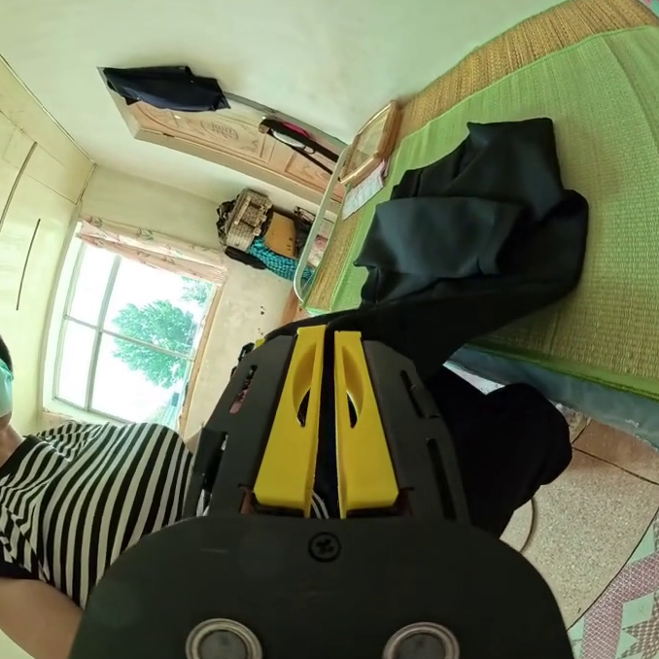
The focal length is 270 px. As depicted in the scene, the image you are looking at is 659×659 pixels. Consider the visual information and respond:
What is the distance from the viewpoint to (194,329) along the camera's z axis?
4.257 metres

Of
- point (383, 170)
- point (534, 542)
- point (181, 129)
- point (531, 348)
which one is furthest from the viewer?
point (181, 129)

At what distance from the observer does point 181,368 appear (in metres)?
4.314

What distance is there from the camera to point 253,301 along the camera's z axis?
4.299 metres

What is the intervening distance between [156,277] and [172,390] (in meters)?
1.975

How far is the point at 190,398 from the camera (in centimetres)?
413.4

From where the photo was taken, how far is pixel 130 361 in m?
4.025

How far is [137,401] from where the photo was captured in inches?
163.58

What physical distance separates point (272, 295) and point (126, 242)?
2534mm

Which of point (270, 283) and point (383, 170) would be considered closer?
point (383, 170)

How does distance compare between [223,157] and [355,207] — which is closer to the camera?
[355,207]

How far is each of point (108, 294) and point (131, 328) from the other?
727 millimetres

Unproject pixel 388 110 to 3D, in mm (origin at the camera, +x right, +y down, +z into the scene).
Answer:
(328, -1217, 1215)

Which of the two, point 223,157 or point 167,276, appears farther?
point 167,276

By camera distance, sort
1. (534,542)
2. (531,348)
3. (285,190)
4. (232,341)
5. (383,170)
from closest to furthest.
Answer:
(531,348) < (534,542) < (383,170) < (285,190) < (232,341)

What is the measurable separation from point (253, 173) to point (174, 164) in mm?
1191

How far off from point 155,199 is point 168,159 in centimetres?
106.1

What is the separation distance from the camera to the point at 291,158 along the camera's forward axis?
2.399 m

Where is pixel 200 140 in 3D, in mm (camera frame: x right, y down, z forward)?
(-1374, -2038, 2337)

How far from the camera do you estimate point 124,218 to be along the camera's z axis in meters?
3.374

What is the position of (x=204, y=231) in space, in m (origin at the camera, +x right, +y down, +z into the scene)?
(-1.949, -1.536, 3.861)

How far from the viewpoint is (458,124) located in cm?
77.9

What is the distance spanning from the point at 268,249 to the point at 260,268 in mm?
637
